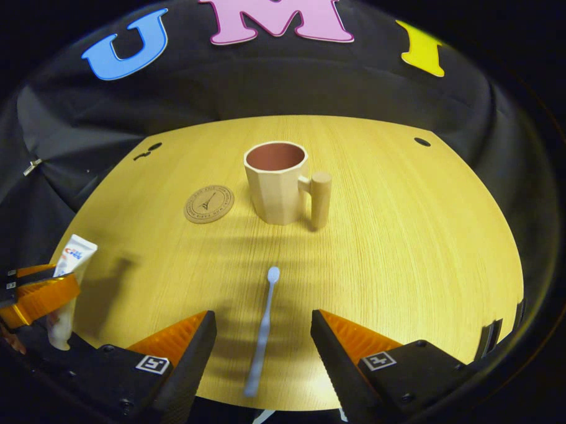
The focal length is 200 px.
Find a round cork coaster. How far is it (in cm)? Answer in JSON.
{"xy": [208, 203], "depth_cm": 32.9}
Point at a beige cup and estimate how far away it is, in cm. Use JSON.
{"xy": [278, 183], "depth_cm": 21.5}
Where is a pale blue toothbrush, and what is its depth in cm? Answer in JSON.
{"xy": [262, 328], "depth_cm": 19.6}
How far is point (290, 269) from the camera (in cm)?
23.6
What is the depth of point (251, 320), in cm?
20.5
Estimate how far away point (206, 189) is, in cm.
35.2
